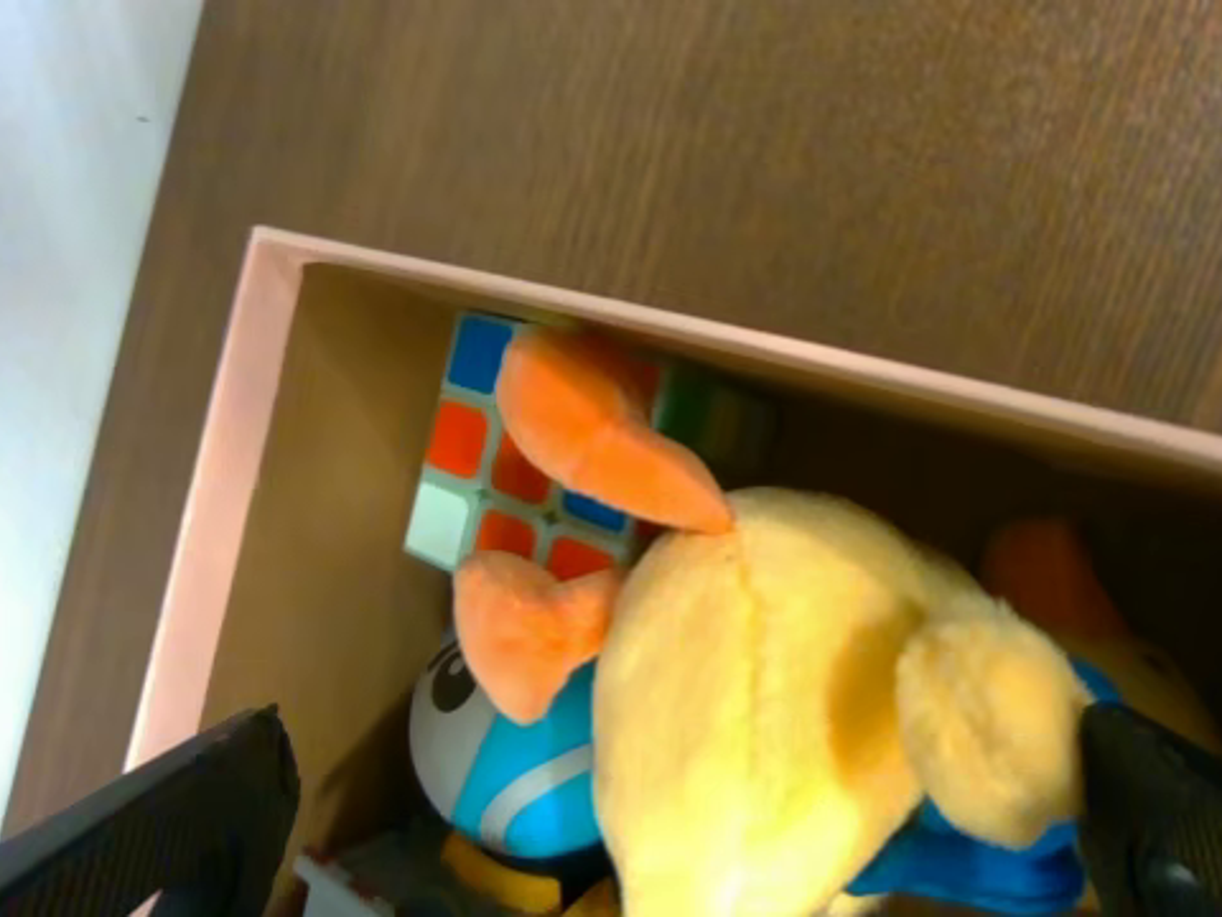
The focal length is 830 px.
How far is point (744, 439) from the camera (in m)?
0.197
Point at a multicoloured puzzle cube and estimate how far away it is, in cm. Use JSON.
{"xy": [490, 508], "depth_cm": 17.9}
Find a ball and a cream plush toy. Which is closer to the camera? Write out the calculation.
Ball: at (507, 775), depth ≈ 16.7 cm
Cream plush toy: at (828, 689), depth ≈ 11.2 cm
Compare the depths: 11.2 < 16.7
Closer to the camera: cream plush toy
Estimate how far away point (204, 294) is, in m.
0.325
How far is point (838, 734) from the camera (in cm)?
11.0
